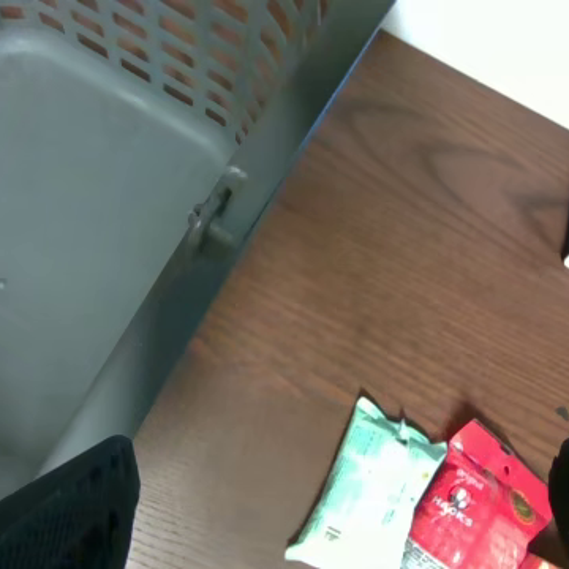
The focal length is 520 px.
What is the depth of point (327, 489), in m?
0.395
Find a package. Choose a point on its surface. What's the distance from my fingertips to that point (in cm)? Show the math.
Where the fingertips would meet: pixel (335, 466), depth ≈ 9.5 cm
Package: pixel (353, 538), depth ≈ 38.0 cm
Ahead = object depth - fingertip depth = 38.0 - 9.5 = 28.5 cm
Right of the fingertips ≈ 1.0 cm
Down from the fingertips ≈ 15.5 cm
Total distance = sqrt(ahead^2 + right^2 + down^2) = sqrt(28.5^2 + 1.0^2 + 15.5^2) = 32.5 cm
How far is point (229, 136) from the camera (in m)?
0.404
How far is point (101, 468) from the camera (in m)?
0.086
